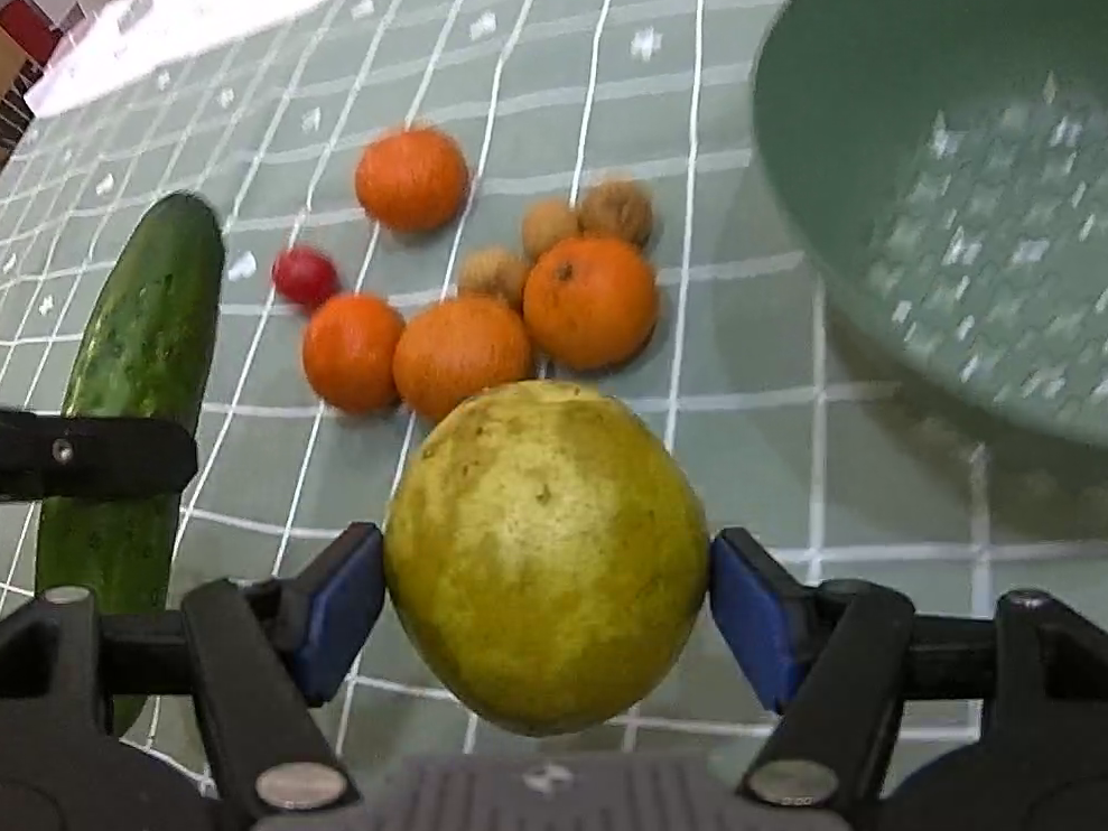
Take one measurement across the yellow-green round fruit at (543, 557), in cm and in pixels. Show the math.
True size: about 4.9 cm
Opposite edges: (412, 643), (679, 469)
Apparent size = sqrt((679 - 412)^2 + (643 - 469)^2) = 319 px
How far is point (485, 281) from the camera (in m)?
0.292
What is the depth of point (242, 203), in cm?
40.9
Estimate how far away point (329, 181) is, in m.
0.391
